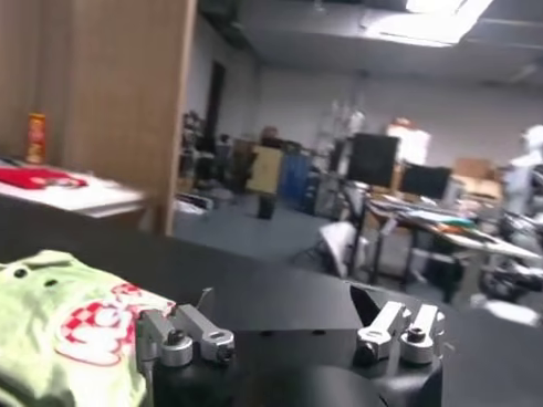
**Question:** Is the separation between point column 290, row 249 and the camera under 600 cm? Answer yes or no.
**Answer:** Yes.

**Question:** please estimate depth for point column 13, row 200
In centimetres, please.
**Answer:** Approximately 76.1 cm.

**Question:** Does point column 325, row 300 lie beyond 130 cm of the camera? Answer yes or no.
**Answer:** No.

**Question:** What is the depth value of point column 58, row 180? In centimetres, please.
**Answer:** Approximately 103.1 cm.

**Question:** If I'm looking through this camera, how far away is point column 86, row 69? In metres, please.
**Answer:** Approximately 1.633 m.

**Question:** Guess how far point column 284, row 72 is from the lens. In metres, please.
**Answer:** Approximately 6.438 m.

